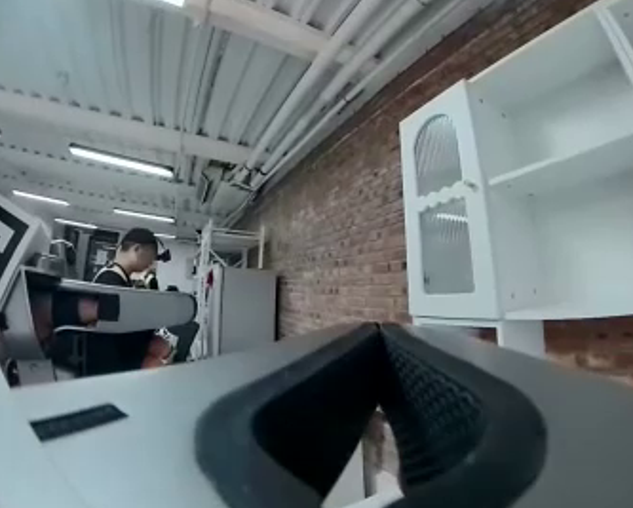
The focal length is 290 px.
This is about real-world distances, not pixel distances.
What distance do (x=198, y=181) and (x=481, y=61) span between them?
4.064 meters

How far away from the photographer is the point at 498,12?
0.743 meters

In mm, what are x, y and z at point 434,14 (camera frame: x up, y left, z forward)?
(1059, -486, 913)

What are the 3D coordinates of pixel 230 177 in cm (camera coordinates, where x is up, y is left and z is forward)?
(89.9, 107.7, 349.2)

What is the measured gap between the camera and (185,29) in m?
1.525

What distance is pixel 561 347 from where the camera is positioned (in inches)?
24.91

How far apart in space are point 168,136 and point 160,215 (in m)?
2.653

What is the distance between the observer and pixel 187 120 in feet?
8.848

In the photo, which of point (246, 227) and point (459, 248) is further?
point (246, 227)

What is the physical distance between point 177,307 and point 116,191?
559.1 centimetres

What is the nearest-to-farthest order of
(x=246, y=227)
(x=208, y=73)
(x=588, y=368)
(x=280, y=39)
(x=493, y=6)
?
(x=588, y=368), (x=493, y=6), (x=280, y=39), (x=208, y=73), (x=246, y=227)

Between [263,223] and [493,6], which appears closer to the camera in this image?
[493,6]

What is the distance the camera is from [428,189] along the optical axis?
0.758 metres

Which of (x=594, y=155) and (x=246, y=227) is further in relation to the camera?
(x=246, y=227)

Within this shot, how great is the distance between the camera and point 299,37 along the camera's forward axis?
139.3 cm

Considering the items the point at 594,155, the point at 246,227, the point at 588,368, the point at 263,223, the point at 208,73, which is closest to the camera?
the point at 594,155

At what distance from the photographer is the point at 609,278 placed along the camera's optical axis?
0.483 metres

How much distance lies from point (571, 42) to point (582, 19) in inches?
2.86

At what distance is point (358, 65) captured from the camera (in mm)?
1293

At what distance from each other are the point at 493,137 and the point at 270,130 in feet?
5.899

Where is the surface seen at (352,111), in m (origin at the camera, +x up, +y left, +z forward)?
(0.980, -0.223, 1.809)

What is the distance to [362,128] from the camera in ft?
5.552

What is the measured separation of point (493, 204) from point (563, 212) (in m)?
0.242
